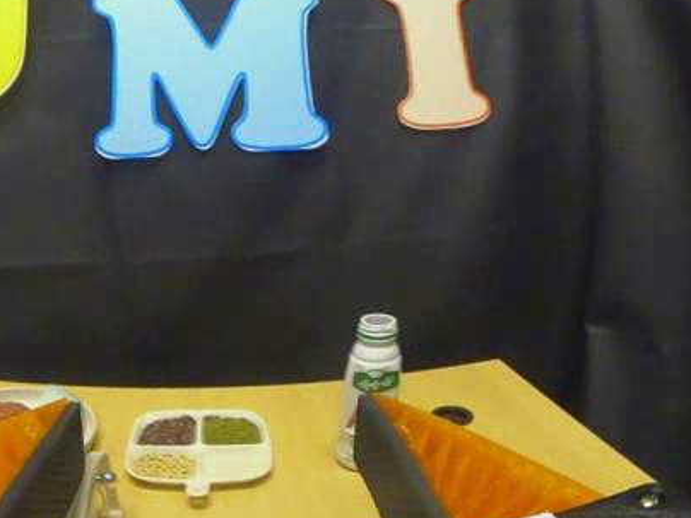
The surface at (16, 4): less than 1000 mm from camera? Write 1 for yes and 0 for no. 1
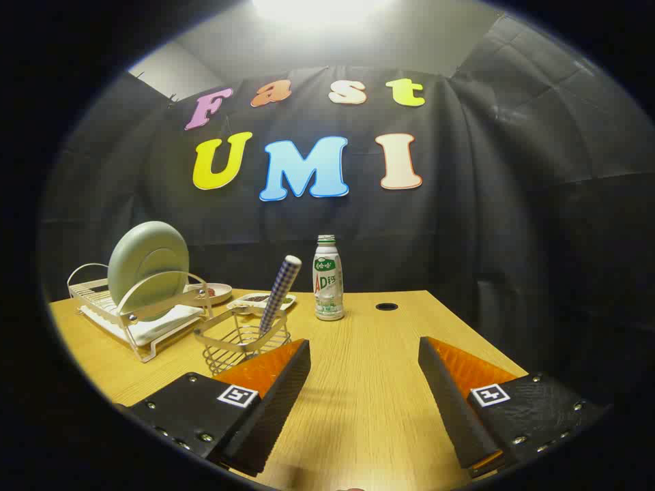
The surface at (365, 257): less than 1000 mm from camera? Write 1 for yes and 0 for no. 1
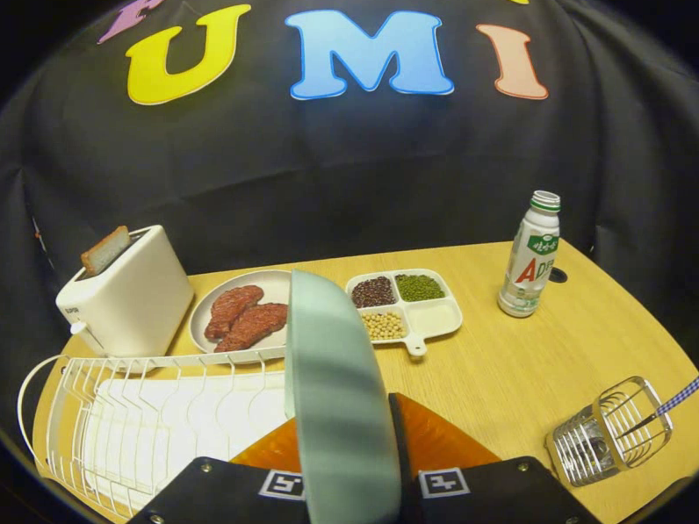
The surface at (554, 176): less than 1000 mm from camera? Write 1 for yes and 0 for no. 1
